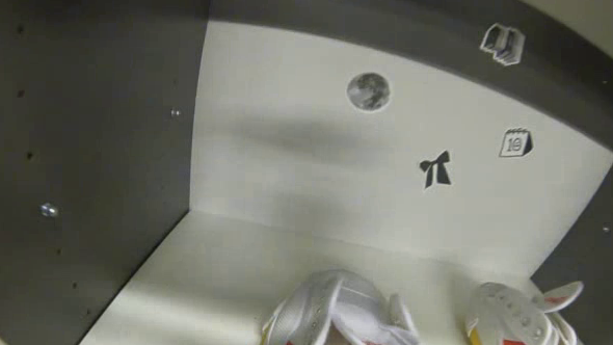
Operator: Measure the spot at pixel x=591, y=174 to the spot at pixel x=448, y=205, straight line. [centimeters] Return JSON.
Robot: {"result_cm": 20.9}
Operator: depth from camera for the spot at pixel x=131, y=0
[centimeters] Return JSON.
Robot: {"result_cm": 15.6}
Operator: Tell me which of the spot at pixel x=591, y=174 and the spot at pixel x=533, y=319 sits nearer to the lens. Return JSON.
Robot: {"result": "spot at pixel x=533, y=319"}
